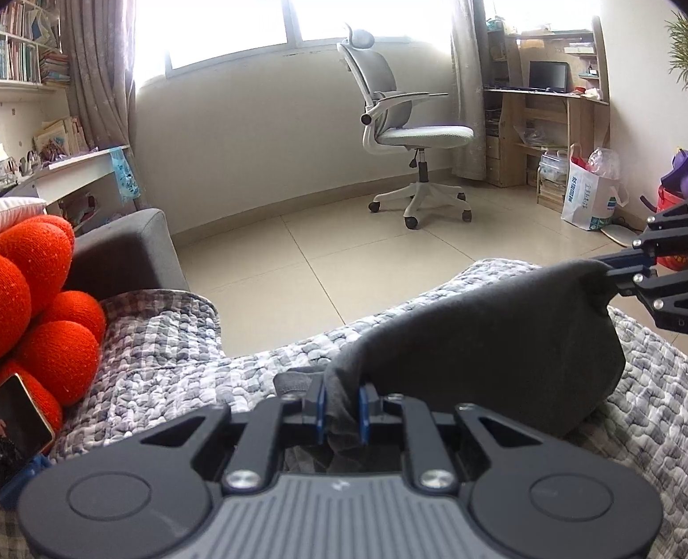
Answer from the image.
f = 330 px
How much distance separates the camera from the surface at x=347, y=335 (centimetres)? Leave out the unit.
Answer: 36.4
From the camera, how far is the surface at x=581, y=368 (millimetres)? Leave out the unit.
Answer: 180
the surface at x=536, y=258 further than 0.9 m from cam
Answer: yes
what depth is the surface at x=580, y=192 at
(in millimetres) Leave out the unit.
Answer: 1348
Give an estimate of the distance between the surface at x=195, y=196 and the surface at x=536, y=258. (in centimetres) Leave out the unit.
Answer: 185.3
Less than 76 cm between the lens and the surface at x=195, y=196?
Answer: no
